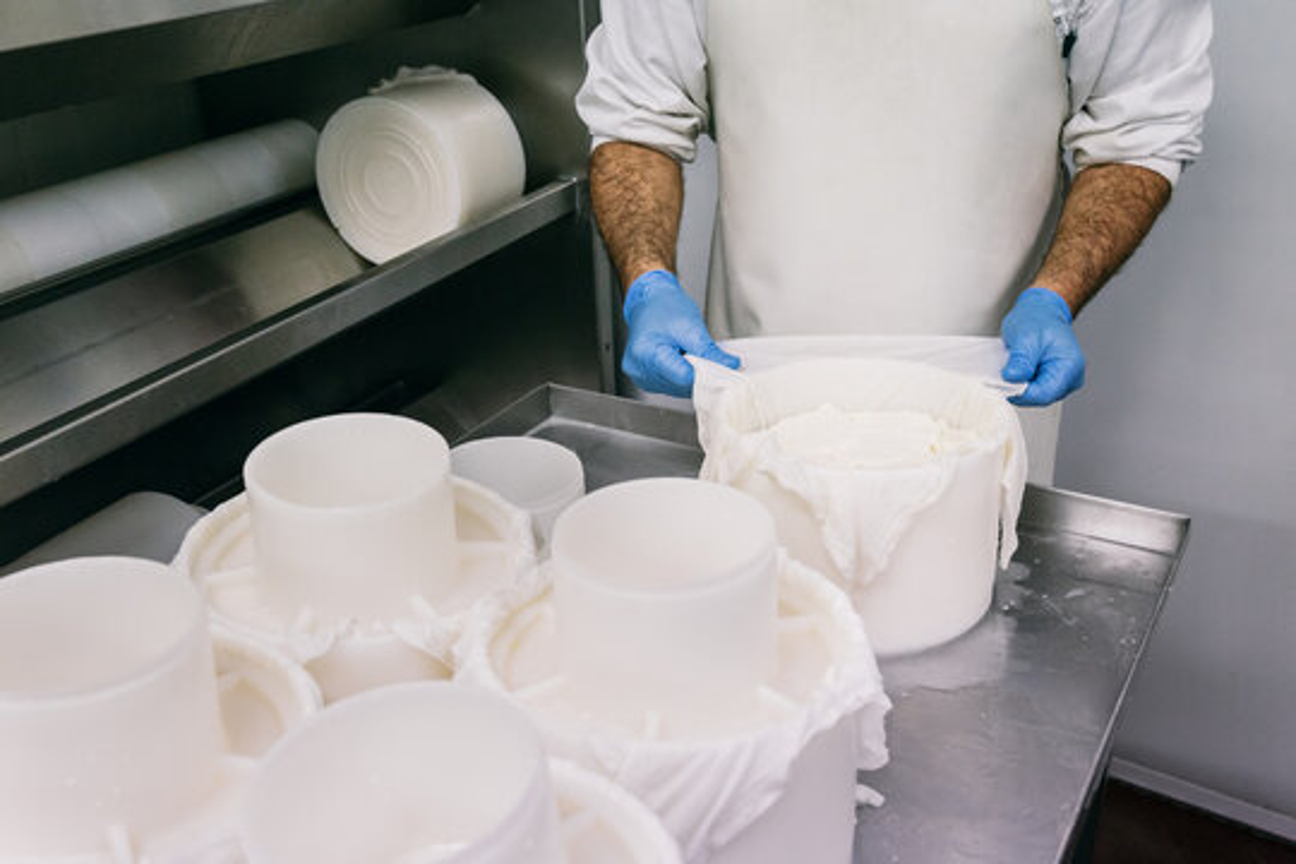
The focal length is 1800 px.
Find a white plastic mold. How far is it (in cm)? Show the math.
Pixel: (358, 550)
Endpoints: (176, 560), (531, 541)
Size in pixels = sqrt((531 - 176)^2 + (560 - 541)^2) = 356 px
Actual size ≈ 31.2 cm
Depth = focal length * actual size / size in pixels = 1800 * 31.2 / 356 = 157.8 cm
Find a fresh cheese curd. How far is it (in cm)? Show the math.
Pixel: (870, 438)
Endpoints: (774, 438), (982, 440)
Size in pixels = sqrt((982 - 774)^2 + (440 - 438)^2) = 208 px
Actual size ≈ 20.7 cm
Depth = focal length * actual size / size in pixels = 1800 * 20.7 / 208 = 179.1 cm
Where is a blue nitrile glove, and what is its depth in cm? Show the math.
Pixel: (666, 337)
Endpoints: (649, 272), (682, 394)
Size in pixels = sqrt((682 - 649)^2 + (394 - 272)^2) = 126 px
Actual size ≈ 14.0 cm
Depth = focal length * actual size / size in pixels = 1800 * 14.0 / 126 = 200.0 cm
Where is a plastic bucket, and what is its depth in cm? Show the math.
Pixel: (882, 505)
Endpoints: (702, 370), (994, 574)
Size in pixels = sqrt((994 - 702)^2 + (574 - 370)^2) = 356 px
Actual size ≈ 34.5 cm
Depth = focal length * actual size / size in pixels = 1800 * 34.5 / 356 = 174.4 cm
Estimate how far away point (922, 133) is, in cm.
214.5
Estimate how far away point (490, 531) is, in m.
1.714
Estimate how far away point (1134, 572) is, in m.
1.899
